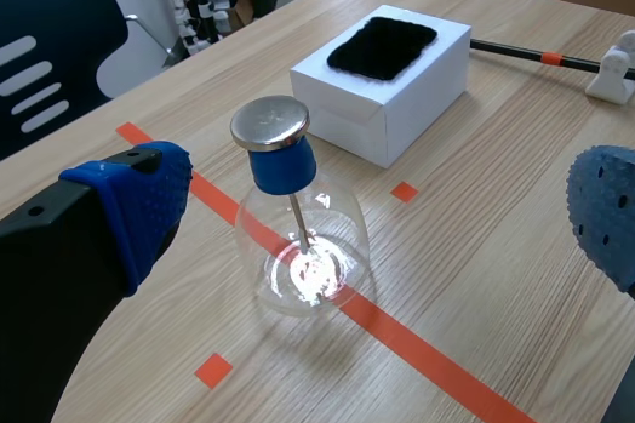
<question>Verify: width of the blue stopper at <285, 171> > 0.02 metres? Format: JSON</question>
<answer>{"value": true}</answer>
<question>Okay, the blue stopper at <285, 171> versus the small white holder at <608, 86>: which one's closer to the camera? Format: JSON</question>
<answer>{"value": "blue stopper"}</answer>
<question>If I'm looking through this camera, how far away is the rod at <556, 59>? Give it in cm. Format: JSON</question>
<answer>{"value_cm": 51.0}</answer>
